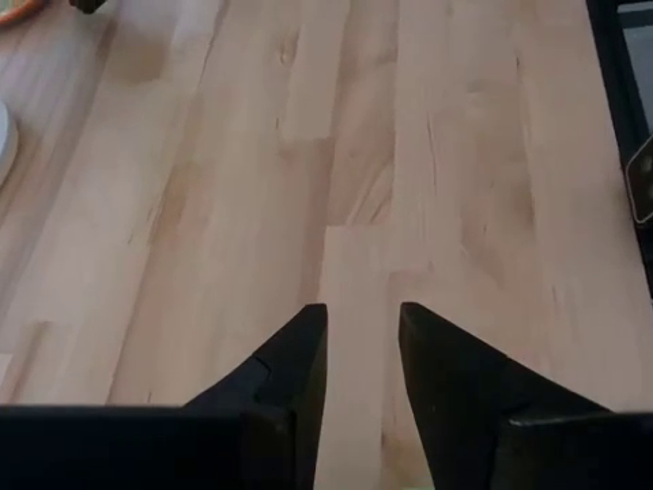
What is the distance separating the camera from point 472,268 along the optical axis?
0.287m

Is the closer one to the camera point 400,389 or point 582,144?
point 400,389

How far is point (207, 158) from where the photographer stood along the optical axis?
376 millimetres

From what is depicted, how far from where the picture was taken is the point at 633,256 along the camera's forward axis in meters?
0.269

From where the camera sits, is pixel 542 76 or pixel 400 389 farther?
pixel 542 76

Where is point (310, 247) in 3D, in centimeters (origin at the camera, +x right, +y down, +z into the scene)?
(-1.1, 0.2, 31.9)

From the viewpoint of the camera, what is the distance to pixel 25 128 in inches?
17.60

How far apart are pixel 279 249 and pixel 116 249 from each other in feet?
0.454

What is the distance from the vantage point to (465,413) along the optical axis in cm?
6.9

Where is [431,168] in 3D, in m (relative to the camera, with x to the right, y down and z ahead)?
(0.078, -0.057, 0.326)

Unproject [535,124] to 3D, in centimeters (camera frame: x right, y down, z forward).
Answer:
(15.4, -8.9, 32.4)

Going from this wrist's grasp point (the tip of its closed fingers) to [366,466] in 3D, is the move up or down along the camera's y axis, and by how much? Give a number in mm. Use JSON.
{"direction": "down", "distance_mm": 108}

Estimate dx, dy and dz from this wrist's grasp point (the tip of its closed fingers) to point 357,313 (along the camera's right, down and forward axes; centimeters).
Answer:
(0.9, 2.5, 18.2)

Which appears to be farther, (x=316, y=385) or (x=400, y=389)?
(x=400, y=389)

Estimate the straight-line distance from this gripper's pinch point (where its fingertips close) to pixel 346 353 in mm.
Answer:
180

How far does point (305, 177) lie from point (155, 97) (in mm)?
191

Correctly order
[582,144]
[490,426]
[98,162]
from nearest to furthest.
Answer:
[490,426] → [582,144] → [98,162]

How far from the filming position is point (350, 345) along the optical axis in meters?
0.284

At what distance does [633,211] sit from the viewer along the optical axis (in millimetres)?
272

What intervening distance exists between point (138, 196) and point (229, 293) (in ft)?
0.429

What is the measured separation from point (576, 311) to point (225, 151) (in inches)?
11.36

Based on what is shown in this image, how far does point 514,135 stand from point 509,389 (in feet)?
0.989

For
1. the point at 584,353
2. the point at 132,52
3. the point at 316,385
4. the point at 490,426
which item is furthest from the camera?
the point at 132,52

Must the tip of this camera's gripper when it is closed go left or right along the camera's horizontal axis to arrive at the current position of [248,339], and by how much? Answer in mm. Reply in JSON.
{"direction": "left", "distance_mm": 64}

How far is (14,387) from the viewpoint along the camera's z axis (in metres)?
0.319

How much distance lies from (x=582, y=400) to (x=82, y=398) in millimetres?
329

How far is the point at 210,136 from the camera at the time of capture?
0.387 m
